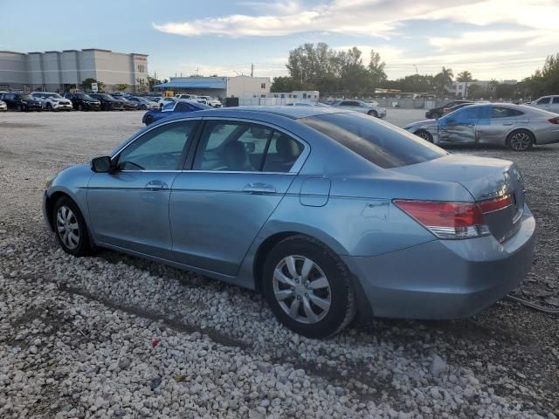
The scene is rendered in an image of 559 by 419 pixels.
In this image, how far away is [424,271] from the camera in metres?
2.82

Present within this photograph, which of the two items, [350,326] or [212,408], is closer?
[212,408]

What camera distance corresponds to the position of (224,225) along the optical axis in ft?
11.8

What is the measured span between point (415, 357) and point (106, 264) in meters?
3.13

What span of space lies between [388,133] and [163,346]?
2.34 metres

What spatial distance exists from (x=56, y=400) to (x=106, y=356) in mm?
462

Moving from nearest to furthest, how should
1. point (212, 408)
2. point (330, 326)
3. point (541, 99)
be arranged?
point (212, 408), point (330, 326), point (541, 99)

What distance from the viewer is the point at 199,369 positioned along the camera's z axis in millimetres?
3037

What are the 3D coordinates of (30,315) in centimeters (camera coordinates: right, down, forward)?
(-195, 83, 375)

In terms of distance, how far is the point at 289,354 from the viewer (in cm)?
320

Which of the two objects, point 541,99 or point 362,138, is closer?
point 362,138

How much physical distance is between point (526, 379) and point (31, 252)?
15.6 ft

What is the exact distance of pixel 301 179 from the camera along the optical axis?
323 centimetres

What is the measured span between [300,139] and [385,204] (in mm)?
835

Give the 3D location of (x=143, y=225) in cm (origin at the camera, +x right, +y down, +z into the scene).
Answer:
(-118, 14, 419)

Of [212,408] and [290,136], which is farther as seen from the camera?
[290,136]

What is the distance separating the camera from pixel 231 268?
12.0 feet

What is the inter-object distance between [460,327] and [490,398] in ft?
2.64

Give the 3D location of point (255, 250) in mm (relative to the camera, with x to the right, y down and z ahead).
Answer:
(-172, 298, 3449)

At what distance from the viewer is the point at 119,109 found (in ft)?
159

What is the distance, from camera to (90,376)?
2965 millimetres

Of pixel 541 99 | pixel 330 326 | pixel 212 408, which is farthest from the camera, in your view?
pixel 541 99

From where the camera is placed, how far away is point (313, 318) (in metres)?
3.26
